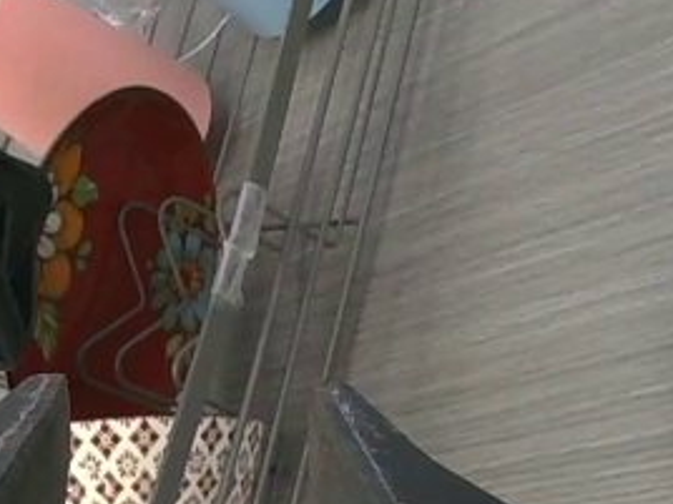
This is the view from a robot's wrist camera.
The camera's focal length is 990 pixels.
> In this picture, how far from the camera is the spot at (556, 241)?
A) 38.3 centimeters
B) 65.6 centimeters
A)
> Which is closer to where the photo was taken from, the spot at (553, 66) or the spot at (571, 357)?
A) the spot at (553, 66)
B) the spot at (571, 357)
B)
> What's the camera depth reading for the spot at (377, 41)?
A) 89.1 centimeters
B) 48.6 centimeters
B)
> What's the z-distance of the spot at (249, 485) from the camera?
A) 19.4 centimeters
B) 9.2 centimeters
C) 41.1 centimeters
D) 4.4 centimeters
C)
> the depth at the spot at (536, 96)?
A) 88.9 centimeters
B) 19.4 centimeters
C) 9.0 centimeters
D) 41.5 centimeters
D)
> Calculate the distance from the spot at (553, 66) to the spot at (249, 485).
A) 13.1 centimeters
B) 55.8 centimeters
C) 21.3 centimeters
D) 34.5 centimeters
C)
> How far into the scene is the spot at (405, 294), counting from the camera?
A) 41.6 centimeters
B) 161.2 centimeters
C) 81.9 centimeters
A)
